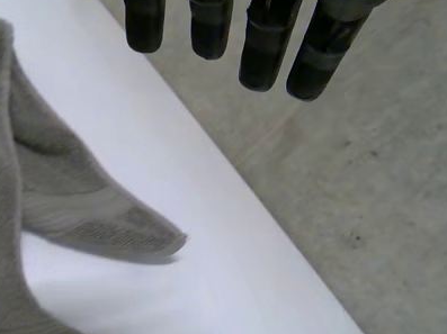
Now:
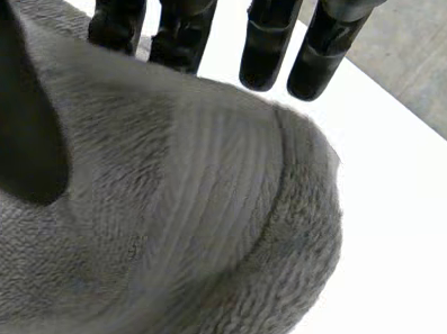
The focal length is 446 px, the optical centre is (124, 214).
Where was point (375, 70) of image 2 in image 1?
[222, 142]
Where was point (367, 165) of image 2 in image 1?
[192, 219]
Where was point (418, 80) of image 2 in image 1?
[252, 156]
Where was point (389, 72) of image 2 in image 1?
[232, 146]
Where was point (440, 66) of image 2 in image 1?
[269, 149]
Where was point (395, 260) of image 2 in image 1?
[194, 302]
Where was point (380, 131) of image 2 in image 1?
[212, 192]
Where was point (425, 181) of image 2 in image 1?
[239, 240]
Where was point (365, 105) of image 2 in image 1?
[206, 169]
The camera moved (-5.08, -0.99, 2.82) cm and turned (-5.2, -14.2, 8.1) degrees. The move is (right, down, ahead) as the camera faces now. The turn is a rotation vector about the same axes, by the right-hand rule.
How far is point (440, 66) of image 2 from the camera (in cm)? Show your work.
In image 1: (269, 149)
Lens distortion: too large to triangulate
Depth by eye ≈ 59.1 cm
